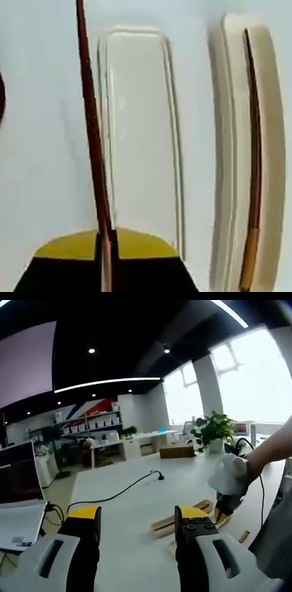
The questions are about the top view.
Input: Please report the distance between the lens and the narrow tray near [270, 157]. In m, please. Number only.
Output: 0.210
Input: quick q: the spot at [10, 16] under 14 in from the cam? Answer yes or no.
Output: Yes.
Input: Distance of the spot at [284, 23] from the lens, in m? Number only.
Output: 0.245
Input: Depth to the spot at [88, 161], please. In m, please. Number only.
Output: 0.186
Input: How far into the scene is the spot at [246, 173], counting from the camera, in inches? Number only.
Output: 8.4
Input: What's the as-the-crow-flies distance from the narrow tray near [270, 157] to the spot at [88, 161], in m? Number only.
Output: 0.147
